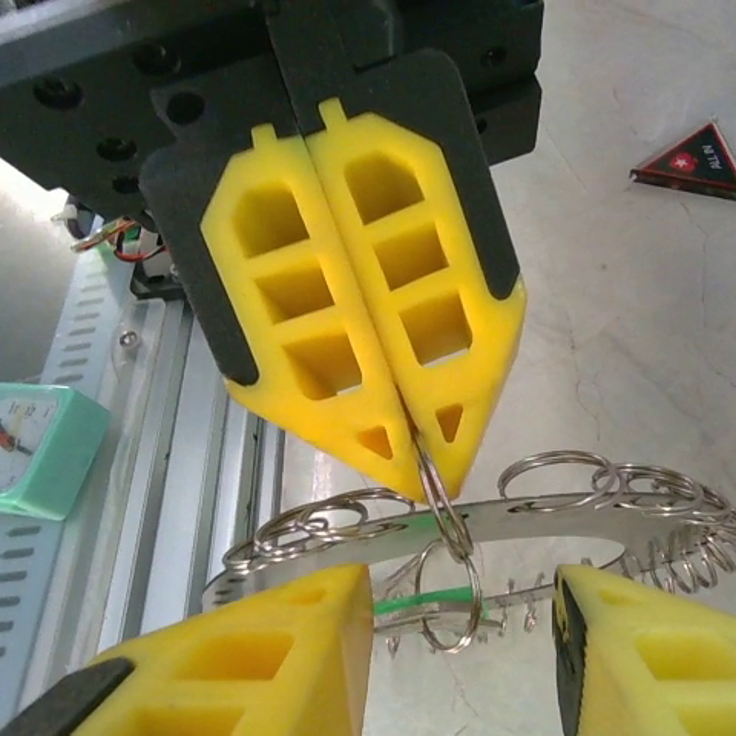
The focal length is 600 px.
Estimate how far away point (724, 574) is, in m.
0.244
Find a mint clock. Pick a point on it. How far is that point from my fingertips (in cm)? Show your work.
Where the fingertips would meet: pixel (462, 597), depth ≈ 9.3 cm
Mint clock: pixel (36, 436), depth ≈ 28.8 cm
Forward = object depth - fingertip depth = 28.8 - 9.3 = 19.5 cm
Right of the fingertips ≈ -20.3 cm
Down from the fingertips ≈ -0.3 cm
Straight-line distance = sqrt(forward^2 + right^2 + down^2) = sqrt(19.5^2 + (-20.3)^2 + (-0.3)^2) = 28.2 cm
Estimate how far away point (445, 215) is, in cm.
9.4
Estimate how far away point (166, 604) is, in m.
0.270
